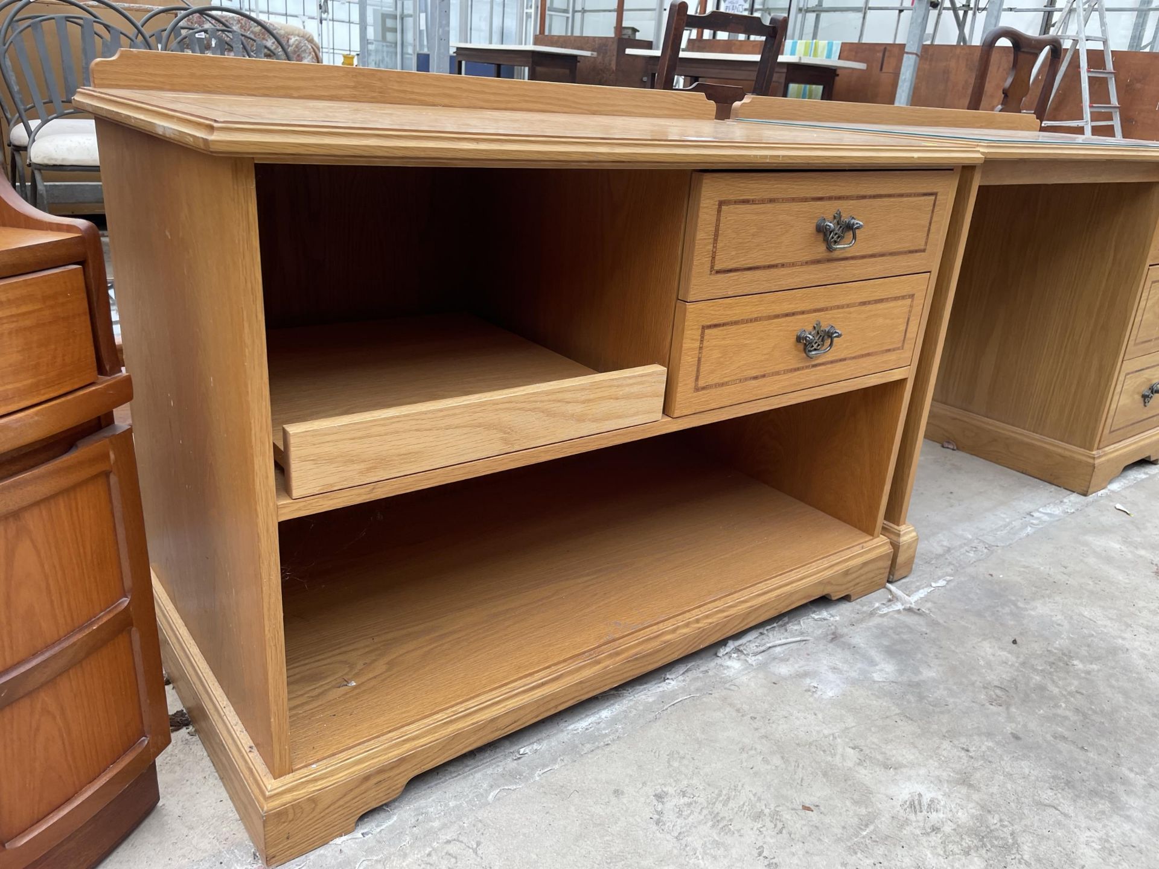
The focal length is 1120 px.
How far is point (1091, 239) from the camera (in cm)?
216.0
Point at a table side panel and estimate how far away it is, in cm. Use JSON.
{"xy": [204, 408], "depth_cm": 116.1}
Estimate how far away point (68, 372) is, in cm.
104.7
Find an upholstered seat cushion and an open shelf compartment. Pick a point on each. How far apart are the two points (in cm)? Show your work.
Upholstered seat cushion: at (51, 129), depth ≈ 261.7 cm
Open shelf compartment: at (531, 583), depth ≈ 157.1 cm
Difference across the image ≈ 148.7 cm
Depth difference = 261.7 - 157.1 = 104.6 cm
Total distance = sqrt(difference across the image^2 + depth difference^2) = sqrt(148.7^2 + 104.6^2) = 181.8 cm
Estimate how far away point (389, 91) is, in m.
1.447
